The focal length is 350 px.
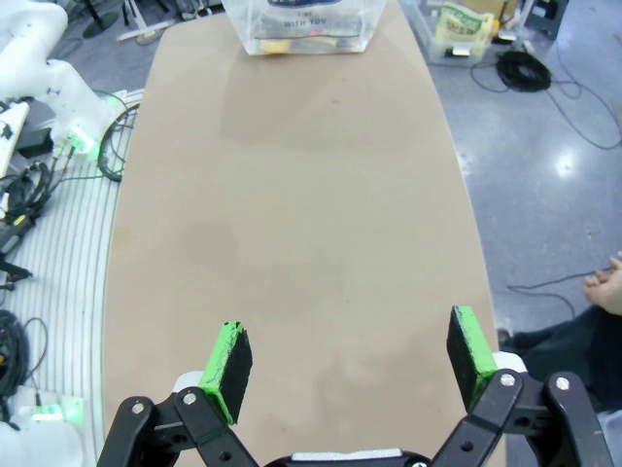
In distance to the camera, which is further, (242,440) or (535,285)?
(535,285)

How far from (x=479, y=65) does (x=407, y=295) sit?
166.3 centimetres

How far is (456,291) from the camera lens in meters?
0.482

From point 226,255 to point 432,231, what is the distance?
12.42 inches

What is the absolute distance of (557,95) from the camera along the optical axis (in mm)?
1475

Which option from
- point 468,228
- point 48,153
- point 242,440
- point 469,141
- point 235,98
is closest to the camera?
point 242,440

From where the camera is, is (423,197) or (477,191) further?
(477,191)

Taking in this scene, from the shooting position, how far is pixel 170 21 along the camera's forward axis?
1.868 meters

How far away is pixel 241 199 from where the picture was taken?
0.554m

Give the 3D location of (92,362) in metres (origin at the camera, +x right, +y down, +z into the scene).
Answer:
(-0.490, 0.273, 0.648)

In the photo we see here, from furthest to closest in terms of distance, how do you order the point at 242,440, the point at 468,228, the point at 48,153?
the point at 48,153
the point at 468,228
the point at 242,440

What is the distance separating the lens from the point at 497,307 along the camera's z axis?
46.33 inches

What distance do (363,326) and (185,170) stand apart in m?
0.395

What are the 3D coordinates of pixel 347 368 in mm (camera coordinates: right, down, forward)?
(48, 174, 458)

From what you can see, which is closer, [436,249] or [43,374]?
[436,249]

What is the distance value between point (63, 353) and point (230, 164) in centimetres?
60.7

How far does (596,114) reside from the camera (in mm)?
1423

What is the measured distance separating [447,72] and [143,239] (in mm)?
1646

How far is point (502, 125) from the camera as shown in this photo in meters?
1.430

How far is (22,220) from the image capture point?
766mm

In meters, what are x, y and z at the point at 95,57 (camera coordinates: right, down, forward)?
(-1.480, -1.247, 1.856)

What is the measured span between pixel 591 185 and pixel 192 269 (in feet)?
5.677

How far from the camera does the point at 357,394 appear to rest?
0.444m
